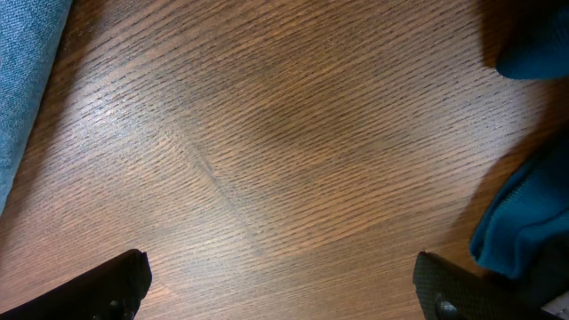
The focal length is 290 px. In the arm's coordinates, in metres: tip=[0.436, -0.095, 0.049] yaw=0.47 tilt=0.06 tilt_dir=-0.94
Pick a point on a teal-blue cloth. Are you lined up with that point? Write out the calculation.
Teal-blue cloth: at (526, 216)
Going straight down, the gripper lands at: (281, 175)
Error right in the picture ≈ 0.118 m
Error up in the picture ≈ -0.014 m
Picture right, in the arm's axes = (cos(yaw), sin(yaw)) = (cos(0.47), sin(0.47)) = (0.892, 0.453)
Picture up, in the arm's axes = (-sin(yaw), cos(yaw)) = (-0.453, 0.892)
Move = error right · picture right + error up · picture up = 0.118 · (0.892, 0.453) + (-0.014) · (-0.453, 0.892) = (0.112, 0.041) m
Target = tip + move = (0.436, -0.095) + (0.112, 0.041) = (0.548, -0.054) m
Distance to move = √(0.112² + 0.041²) = 0.119 m
Lined up (within 0.02 m)? 0.119 ≥ 0.02, so no
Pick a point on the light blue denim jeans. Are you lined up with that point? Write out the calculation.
Light blue denim jeans: at (32, 18)
Going straight down, the gripper lands at: (281, 175)
Error right in the picture ≈ -0.084 m
Error up in the picture ≈ 0.072 m
Picture right, in the arm's axes = (cos(yaw), sin(yaw)) = (cos(0.47), sin(0.47)) = (0.892, 0.453)
Picture up, in the arm's axes = (-sin(yaw), cos(yaw)) = (-0.453, 0.892)
Move = error right · picture right + error up · picture up = -0.084 · (0.892, 0.453) + 0.072 · (-0.453, 0.892) = (-0.108, 0.026) m
Target = tip + move = (0.436, -0.095) + (-0.108, 0.026) = (0.328, -0.069) m
Distance to move = √((-0.108)² + 0.026²) = 0.111 m
Lined up (within 0.02 m)? 0.111 ≥ 0.02, so no
